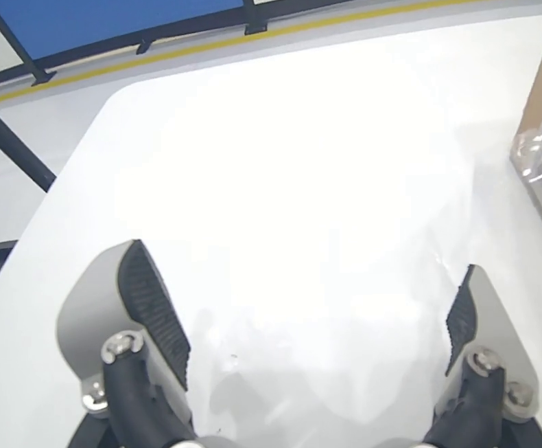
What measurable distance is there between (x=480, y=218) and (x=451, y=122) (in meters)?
0.088

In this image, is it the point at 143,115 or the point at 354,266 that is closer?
the point at 354,266

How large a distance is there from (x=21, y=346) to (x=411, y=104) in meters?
0.303

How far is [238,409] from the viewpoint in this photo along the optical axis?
0.139 meters

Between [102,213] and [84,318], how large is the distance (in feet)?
0.609

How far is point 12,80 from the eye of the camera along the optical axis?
244.2 cm

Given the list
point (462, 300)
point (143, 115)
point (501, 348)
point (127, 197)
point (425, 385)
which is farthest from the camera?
point (143, 115)

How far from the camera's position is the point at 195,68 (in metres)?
1.878

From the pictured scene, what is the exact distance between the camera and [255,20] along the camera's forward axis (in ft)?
6.585

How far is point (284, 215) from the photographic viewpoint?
20.6cm

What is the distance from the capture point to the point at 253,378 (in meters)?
0.146

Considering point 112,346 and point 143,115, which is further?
point 143,115

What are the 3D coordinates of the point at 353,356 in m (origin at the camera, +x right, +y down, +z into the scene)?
(0.037, 0.059, 0.140)

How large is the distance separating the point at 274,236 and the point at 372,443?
0.118 meters

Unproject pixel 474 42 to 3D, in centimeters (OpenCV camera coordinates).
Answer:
(18.0, -16.2, 28.0)

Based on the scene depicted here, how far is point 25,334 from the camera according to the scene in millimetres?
197

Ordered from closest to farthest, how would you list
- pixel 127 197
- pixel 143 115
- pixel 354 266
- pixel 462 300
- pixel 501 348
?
1. pixel 501 348
2. pixel 462 300
3. pixel 354 266
4. pixel 127 197
5. pixel 143 115

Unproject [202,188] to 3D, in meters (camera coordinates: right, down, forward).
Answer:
(-0.048, -0.025, 0.242)

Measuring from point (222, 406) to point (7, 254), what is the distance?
2.053ft

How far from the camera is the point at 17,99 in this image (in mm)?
2225

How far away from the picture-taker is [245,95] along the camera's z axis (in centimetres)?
31.2

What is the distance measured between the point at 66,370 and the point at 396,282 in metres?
0.179
